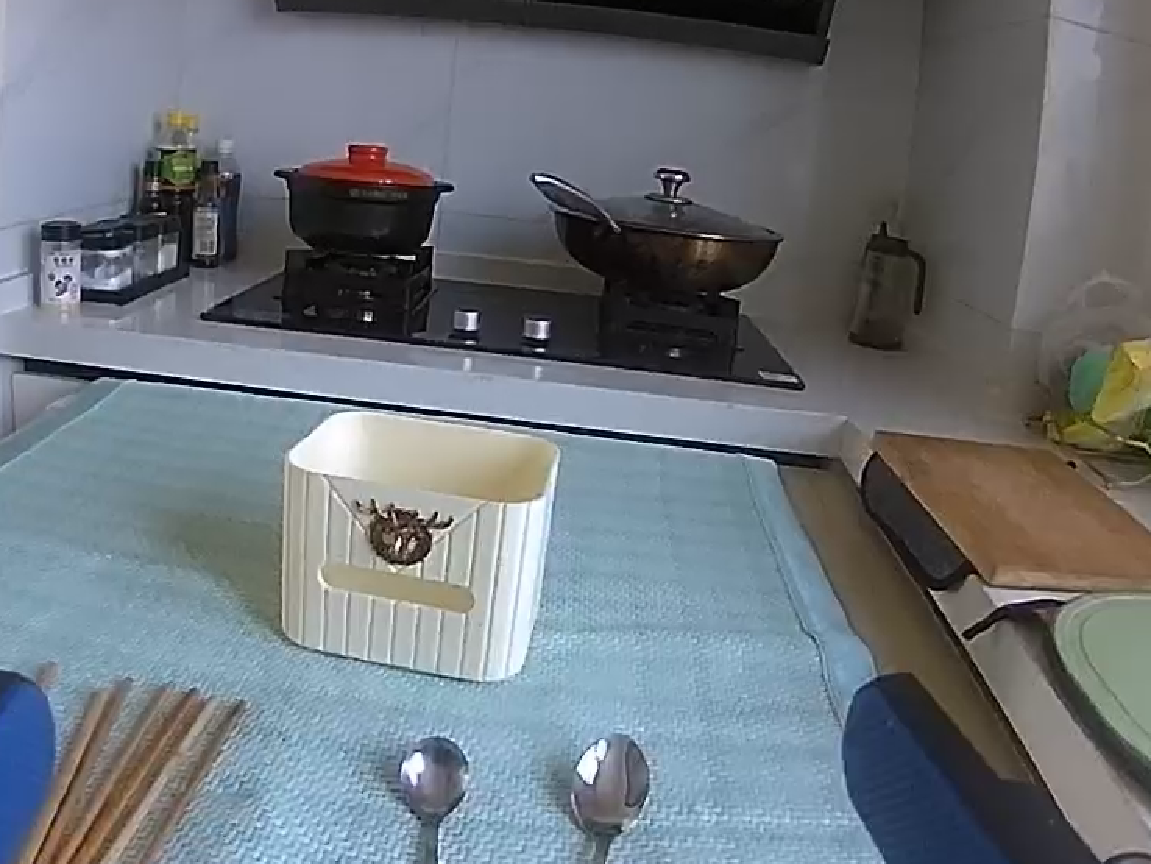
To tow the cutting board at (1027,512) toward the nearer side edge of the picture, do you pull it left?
no

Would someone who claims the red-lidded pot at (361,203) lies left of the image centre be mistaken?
no

